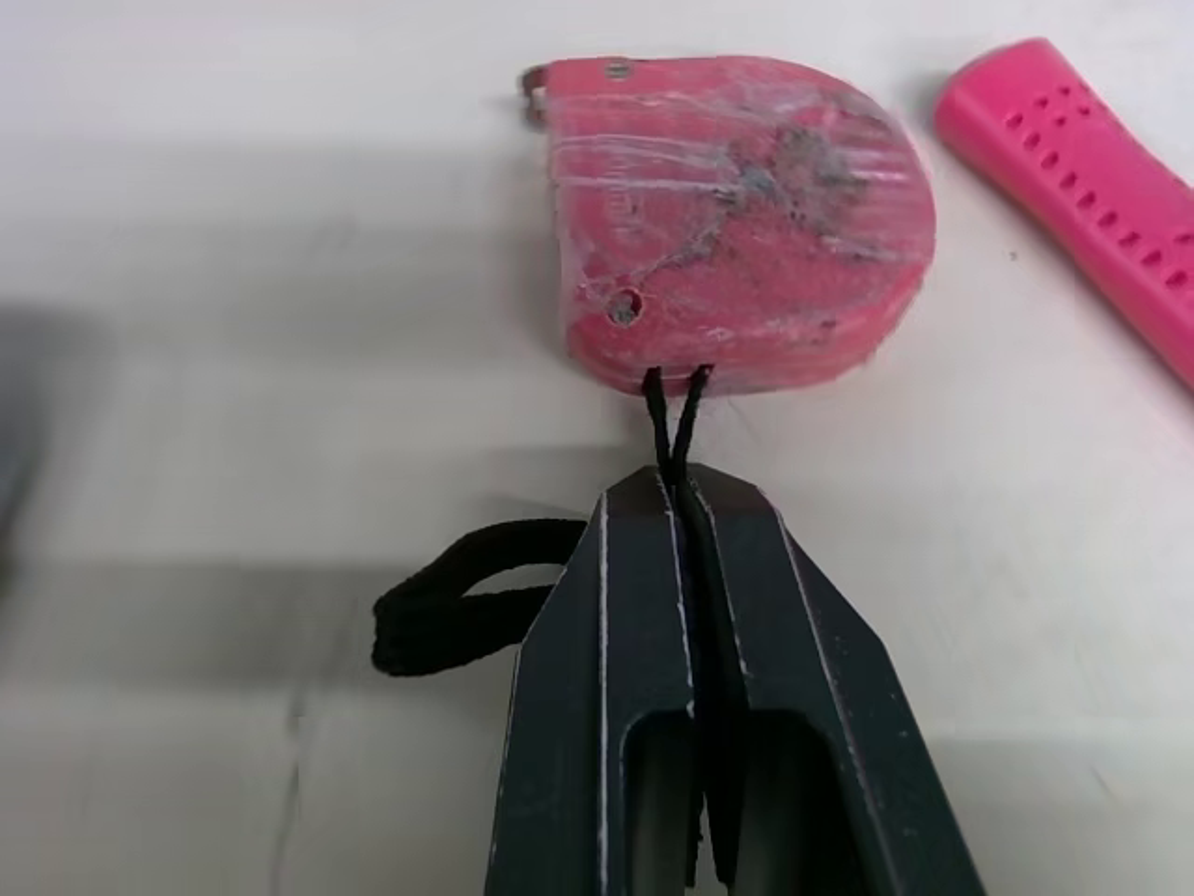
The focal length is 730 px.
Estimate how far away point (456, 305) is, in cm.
11.6
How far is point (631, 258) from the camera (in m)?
0.106
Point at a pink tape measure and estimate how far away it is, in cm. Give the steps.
Position in the image: (743, 206)
Opposite edges: (556, 227), (933, 222)
Size in the image = sqrt((933 - 556)^2 + (227 - 222)^2) = 377 px
Real size: about 5.8 cm
Depth = focal length * real size / size in the image = 730 * 5.8 / 377 = 11.2 cm
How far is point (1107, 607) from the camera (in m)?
0.100
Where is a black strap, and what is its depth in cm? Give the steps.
Position in the image: (433, 630)
Opposite edges: (458, 542), (501, 647)
Size in the image = sqrt((501 - 458)^2 + (647 - 542)^2) = 113 px
Real size: about 1.5 cm
Depth = focal length * real size / size in the image = 730 * 1.5 / 113 = 9.7 cm
